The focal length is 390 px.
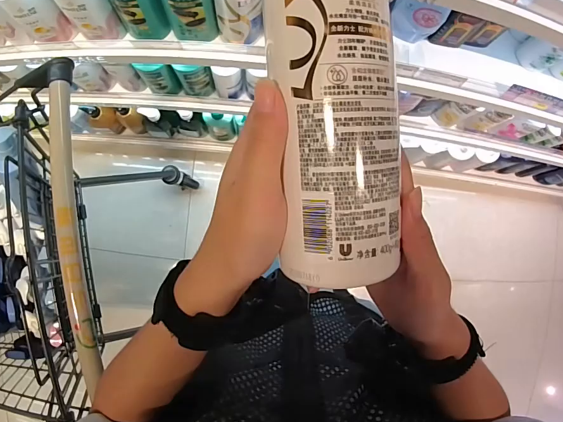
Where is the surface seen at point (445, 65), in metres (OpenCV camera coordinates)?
(0.330, -0.288, 0.691)

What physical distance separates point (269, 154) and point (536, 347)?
1.87 meters

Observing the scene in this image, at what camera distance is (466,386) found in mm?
286

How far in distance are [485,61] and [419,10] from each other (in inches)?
9.23

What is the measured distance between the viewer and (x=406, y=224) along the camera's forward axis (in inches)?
7.67

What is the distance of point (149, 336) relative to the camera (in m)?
0.27

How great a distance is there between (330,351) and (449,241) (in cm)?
125.1

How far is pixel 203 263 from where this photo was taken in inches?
8.17

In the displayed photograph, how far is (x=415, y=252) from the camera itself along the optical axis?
196mm

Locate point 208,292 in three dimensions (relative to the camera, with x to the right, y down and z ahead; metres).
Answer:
(-0.040, 0.045, 0.208)

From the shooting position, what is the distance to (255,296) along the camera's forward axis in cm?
25.3

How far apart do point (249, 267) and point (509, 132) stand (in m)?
1.03

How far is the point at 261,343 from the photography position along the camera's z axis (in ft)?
1.21

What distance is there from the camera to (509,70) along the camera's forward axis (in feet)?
2.29

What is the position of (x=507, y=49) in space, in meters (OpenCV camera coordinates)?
(0.504, -0.352, 0.702)

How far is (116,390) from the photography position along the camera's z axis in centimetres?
27.1

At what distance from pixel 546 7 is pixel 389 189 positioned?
0.44 meters

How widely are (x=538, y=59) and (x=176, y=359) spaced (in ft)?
2.82
